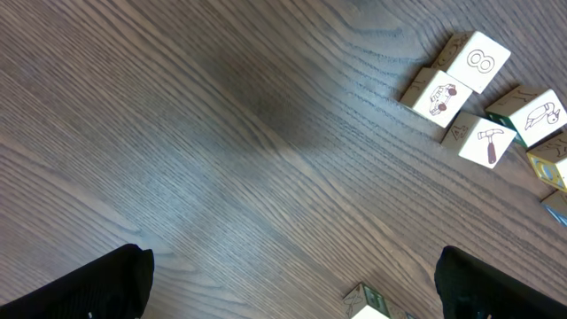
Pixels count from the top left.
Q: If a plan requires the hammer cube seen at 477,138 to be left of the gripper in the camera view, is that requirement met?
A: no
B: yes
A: A
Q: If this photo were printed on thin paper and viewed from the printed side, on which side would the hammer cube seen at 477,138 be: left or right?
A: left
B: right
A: B
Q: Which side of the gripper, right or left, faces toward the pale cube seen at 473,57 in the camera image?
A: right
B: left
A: A
